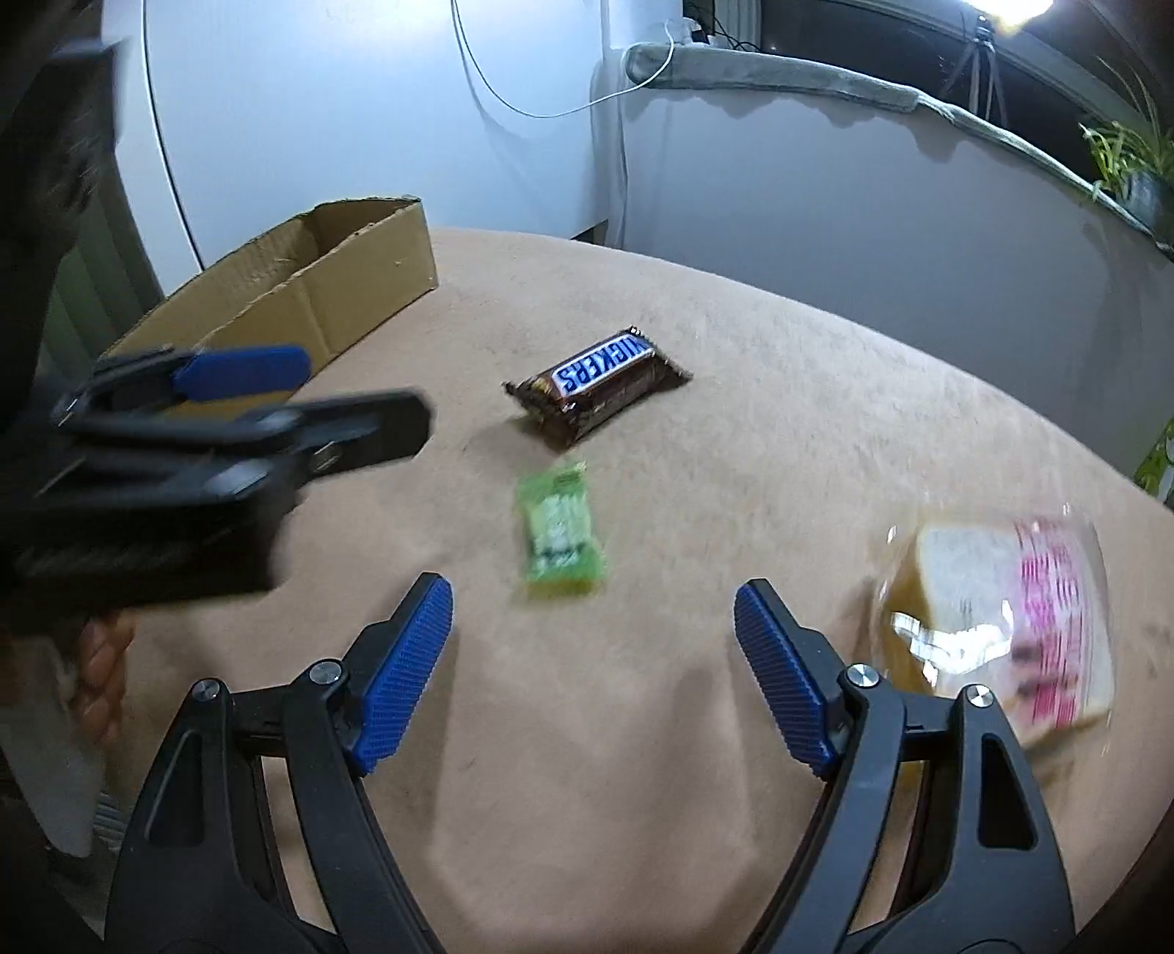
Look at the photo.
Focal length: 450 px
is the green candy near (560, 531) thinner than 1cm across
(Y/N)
N
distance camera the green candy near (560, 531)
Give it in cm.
About 15.1cm.
